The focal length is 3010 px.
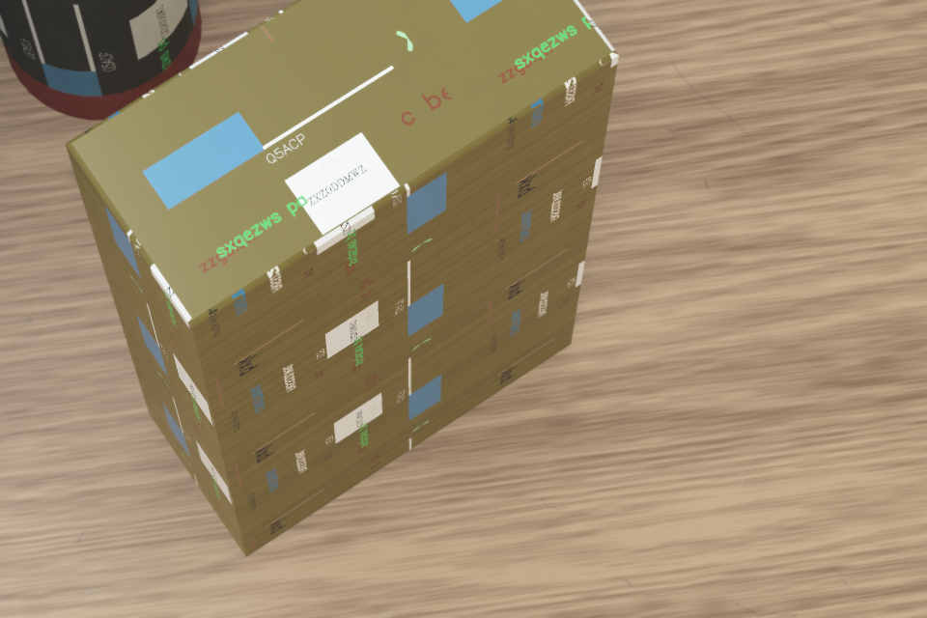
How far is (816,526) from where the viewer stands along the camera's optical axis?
659 millimetres

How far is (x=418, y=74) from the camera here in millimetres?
509

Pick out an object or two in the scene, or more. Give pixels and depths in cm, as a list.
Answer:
- box [348,234]: 50.4 cm

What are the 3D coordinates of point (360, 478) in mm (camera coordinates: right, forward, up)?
(-22, 657, -37)

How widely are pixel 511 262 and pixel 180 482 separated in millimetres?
116

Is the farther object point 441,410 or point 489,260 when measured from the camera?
point 441,410

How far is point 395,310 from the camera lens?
561 millimetres

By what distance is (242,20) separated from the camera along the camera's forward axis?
693mm

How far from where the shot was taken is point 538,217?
56.6 cm

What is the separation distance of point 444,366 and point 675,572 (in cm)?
7.7

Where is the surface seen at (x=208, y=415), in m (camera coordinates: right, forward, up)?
(-0.047, 0.553, -0.020)

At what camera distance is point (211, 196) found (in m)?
0.501

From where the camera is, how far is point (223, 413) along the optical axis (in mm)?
549

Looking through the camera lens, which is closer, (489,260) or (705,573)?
(489,260)

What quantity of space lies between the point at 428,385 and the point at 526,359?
0.130 feet

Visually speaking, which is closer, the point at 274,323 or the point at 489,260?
the point at 274,323

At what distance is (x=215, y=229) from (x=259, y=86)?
0.026 meters

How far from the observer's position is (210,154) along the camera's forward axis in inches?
19.83
